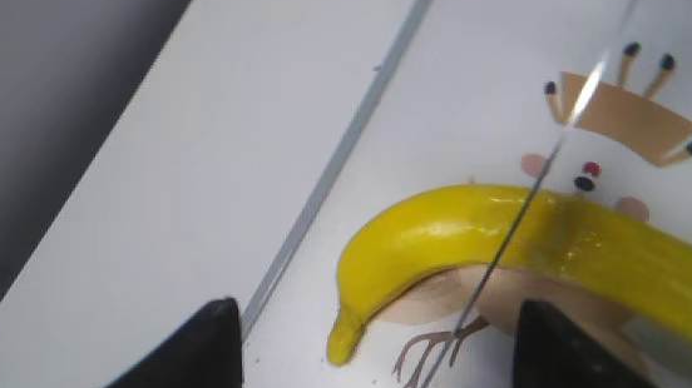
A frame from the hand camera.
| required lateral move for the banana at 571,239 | Right |
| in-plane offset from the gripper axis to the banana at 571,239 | Right 8 cm, then down 3 cm |
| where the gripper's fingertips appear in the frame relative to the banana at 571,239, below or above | Below |
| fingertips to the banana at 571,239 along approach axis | 11 cm |
